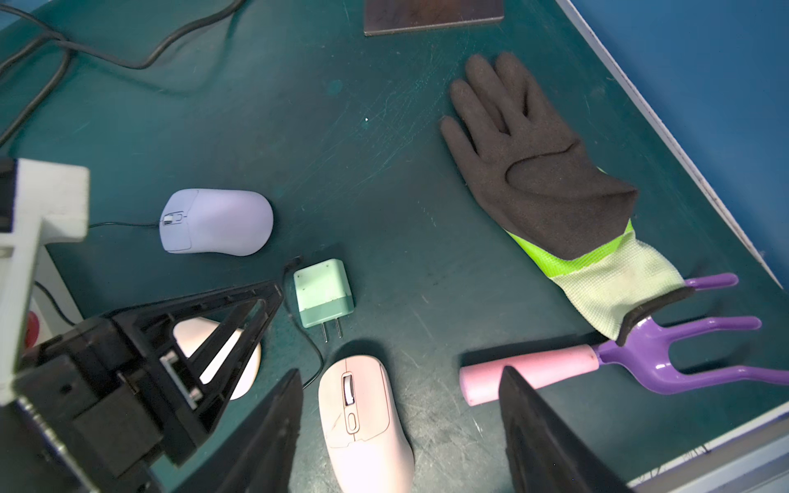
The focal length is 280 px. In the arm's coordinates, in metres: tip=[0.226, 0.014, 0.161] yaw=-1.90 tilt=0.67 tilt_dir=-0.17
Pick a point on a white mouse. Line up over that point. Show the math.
White mouse: at (223, 221)
Spot straight below the gripper: (416, 334)
Offset right in the picture ~ -0.174 m
Offset up in the picture ~ 0.091 m
Picture right, in the arm's axes = (cos(yaw), sin(yaw)) = (cos(-1.90), sin(-1.90)) = (-0.323, -0.946)
Picture up, in the arm's axes = (-sin(yaw), cos(yaw)) = (0.946, -0.323)
Move = offset right * picture right + offset up * picture up = -0.174 * (-0.323, -0.946) + 0.091 * (0.946, -0.323) = (0.142, 0.135) m
New position = tip + move = (0.226, 0.014) + (0.142, 0.135) = (0.368, 0.149) m
Distance to move = sqrt(0.142**2 + 0.135**2) = 0.196 m
Already lined up (within 0.02 m)? 0.196 >= 0.02, so no
